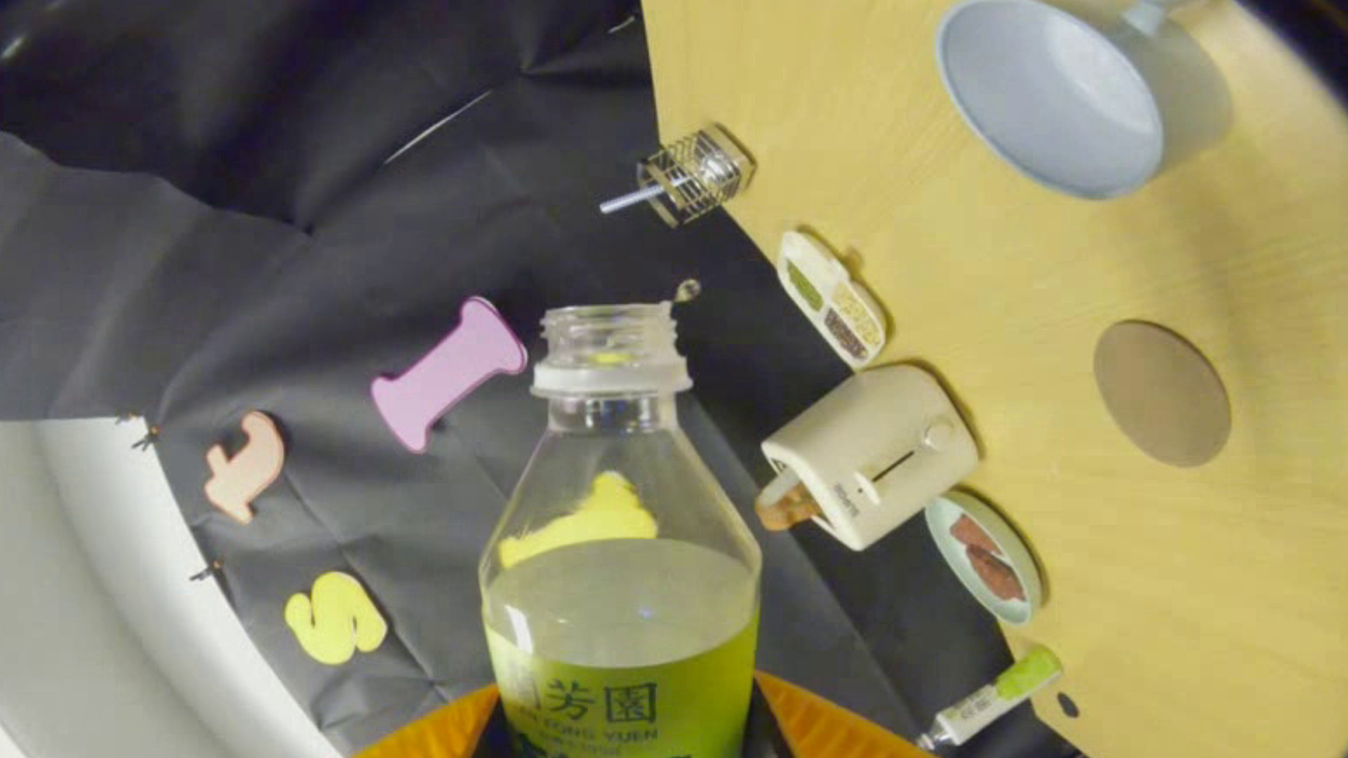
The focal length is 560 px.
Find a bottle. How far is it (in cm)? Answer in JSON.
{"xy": [620, 569], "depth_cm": 9.4}
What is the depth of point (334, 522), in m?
0.952
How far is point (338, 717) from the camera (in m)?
1.001
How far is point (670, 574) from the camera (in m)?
0.095
